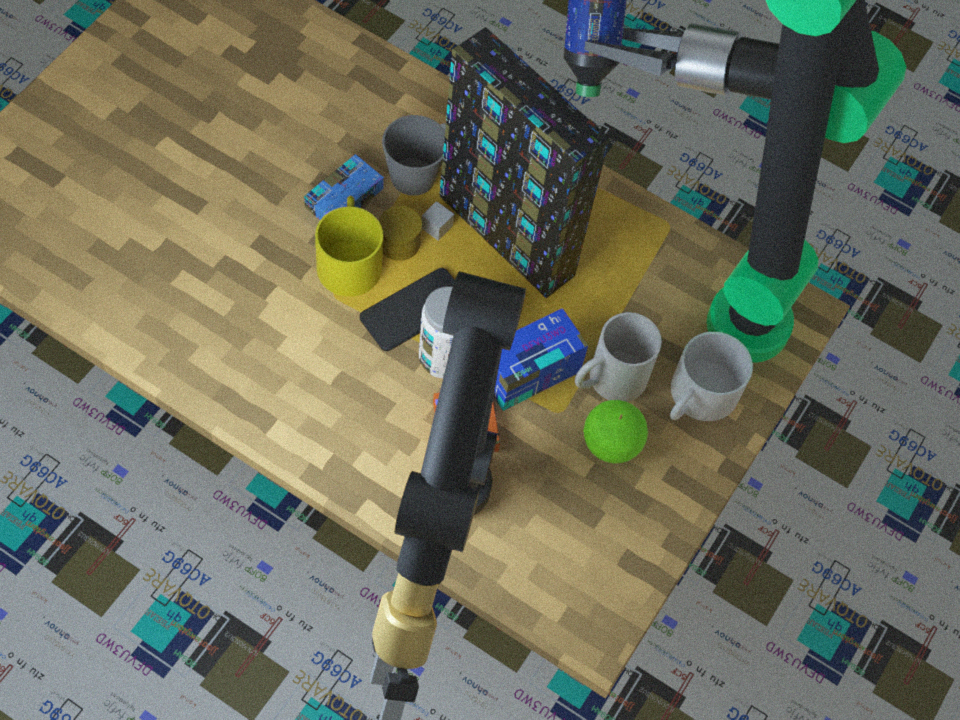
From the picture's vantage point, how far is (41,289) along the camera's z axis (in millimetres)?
2033

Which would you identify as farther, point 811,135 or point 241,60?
point 241,60

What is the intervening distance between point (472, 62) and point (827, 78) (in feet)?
1.47

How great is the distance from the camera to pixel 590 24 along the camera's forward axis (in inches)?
70.12

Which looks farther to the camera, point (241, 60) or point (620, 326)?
point (241, 60)

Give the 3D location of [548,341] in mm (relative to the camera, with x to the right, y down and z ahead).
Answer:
(88, -24, 1964)

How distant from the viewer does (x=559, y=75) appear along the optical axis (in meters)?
3.20

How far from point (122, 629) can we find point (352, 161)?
961mm

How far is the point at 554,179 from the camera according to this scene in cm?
186.4

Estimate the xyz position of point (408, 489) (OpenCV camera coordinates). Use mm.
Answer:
(-69, 126, 1486)

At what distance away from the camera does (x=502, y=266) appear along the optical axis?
2101 millimetres

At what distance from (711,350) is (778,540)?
2.713ft

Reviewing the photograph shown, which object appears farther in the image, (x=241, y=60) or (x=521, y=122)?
(x=241, y=60)

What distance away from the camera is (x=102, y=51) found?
2.22 m

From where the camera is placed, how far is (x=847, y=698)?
2.62m

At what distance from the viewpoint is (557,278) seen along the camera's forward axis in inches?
80.86

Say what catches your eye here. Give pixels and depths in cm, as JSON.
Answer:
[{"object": "cylinder", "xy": [400, 232], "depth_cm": 205.9}, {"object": "cube", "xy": [437, 221], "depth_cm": 209.1}]

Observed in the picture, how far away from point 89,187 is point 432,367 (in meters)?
0.55
